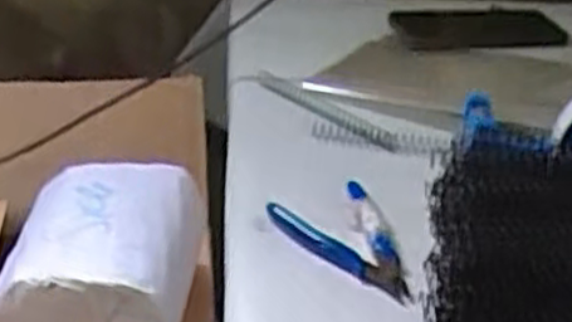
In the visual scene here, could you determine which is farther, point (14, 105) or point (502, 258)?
point (14, 105)

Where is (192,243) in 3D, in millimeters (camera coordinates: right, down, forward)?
(-70, 63, 722)

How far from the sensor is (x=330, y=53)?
0.917 m

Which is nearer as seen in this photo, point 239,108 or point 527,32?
point 239,108

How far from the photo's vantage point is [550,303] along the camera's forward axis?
0.466 metres

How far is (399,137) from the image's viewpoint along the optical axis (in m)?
0.716

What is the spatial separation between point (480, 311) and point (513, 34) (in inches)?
22.30

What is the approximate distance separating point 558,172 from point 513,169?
1.31 inches

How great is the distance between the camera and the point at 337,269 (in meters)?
0.576

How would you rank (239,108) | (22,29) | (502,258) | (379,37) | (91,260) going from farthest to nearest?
1. (22,29)
2. (379,37)
3. (239,108)
4. (91,260)
5. (502,258)

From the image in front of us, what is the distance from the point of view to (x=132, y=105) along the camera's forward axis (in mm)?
889

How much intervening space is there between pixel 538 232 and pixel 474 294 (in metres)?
0.048

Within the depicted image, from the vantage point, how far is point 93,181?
0.714 m

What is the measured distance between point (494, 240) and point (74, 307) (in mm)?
275

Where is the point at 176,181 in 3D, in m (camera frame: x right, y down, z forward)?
(-0.085, 0.017, 0.745)

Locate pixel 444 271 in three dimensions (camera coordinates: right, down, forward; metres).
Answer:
(0.082, 0.057, 0.480)

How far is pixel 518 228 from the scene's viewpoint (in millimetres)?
479

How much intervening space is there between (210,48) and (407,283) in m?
0.364

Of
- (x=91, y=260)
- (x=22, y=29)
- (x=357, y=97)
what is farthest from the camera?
(x=22, y=29)

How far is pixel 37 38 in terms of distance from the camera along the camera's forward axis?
1117 millimetres

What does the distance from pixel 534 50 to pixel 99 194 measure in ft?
1.514

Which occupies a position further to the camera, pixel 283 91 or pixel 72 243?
pixel 283 91

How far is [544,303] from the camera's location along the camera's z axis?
466mm
